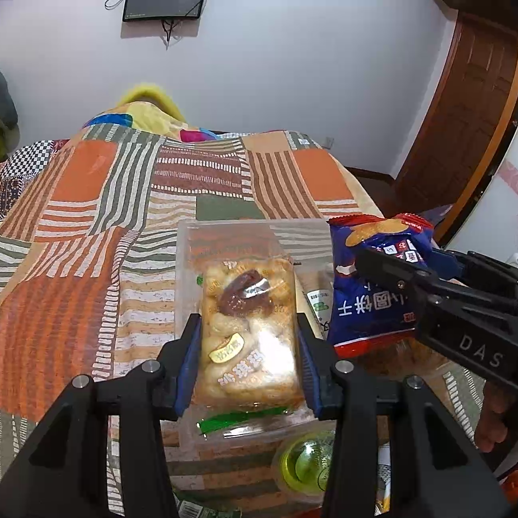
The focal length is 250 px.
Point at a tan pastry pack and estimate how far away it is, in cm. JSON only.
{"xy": [248, 310], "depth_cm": 10.8}
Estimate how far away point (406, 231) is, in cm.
13.5
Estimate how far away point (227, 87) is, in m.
1.153
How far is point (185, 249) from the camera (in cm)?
17.1
